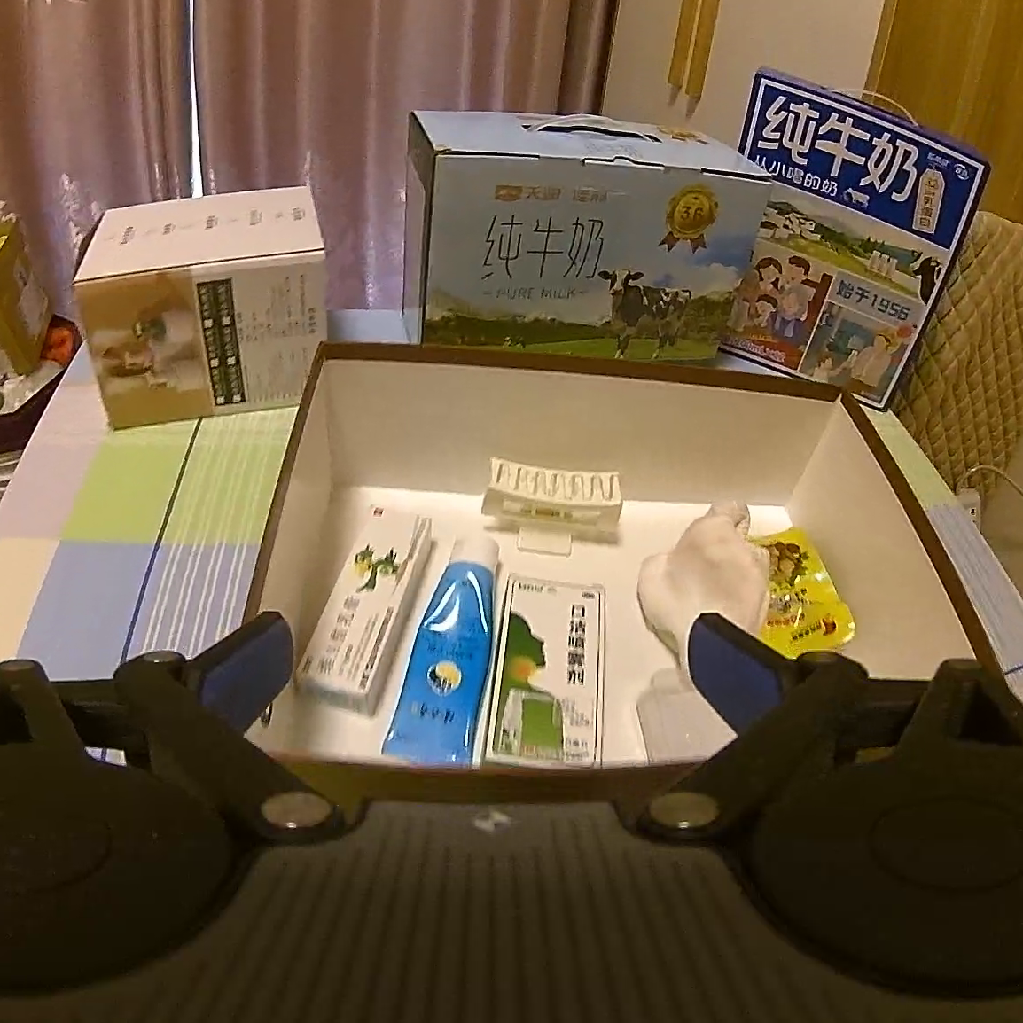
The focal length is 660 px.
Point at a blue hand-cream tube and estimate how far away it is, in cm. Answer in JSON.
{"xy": [437, 711], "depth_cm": 32.2}
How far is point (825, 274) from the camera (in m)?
0.541
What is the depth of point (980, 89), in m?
0.505
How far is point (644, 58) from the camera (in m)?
1.003
